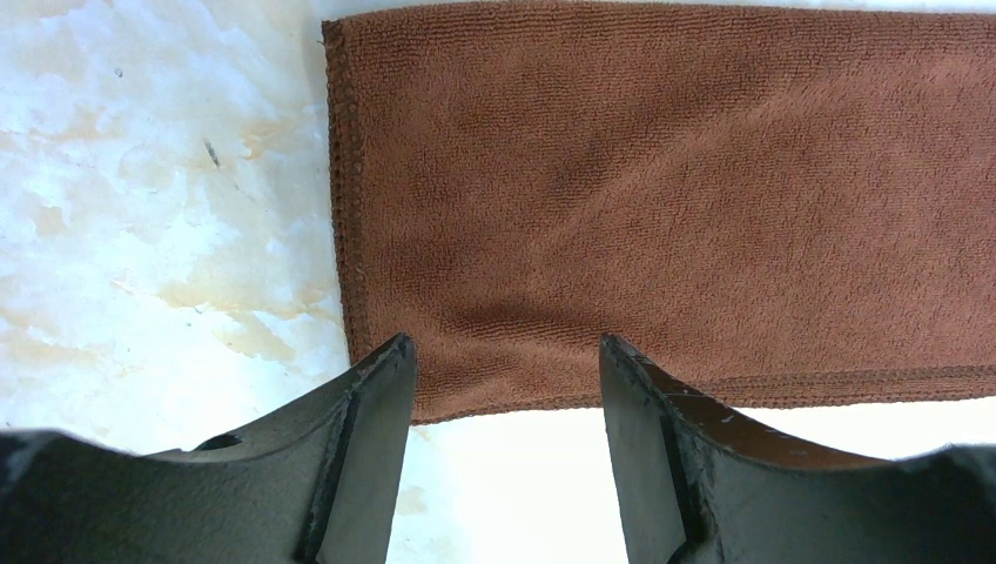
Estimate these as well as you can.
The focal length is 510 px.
(1) so is the brown towel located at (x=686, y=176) left of the tool tip or what
Solution: No
(2) Would a 4 centimeters advance of the TCP along its approach vector fall short of the brown towel?
Solution: Yes
